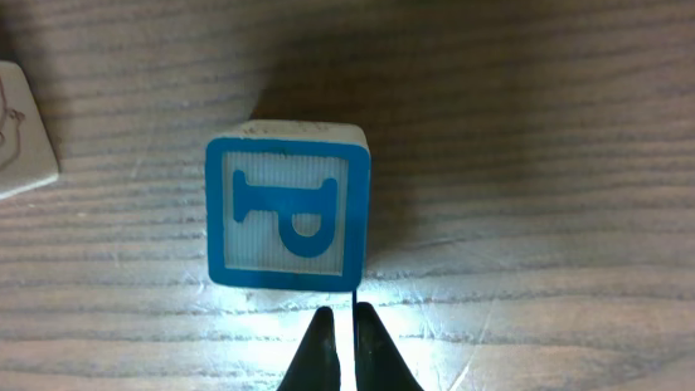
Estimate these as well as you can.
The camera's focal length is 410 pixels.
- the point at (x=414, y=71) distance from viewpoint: 10cm
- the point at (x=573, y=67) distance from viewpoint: 10cm
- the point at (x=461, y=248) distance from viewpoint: 11cm
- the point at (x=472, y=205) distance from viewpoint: 10cm
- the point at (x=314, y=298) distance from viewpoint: 11cm
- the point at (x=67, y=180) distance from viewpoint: 10cm
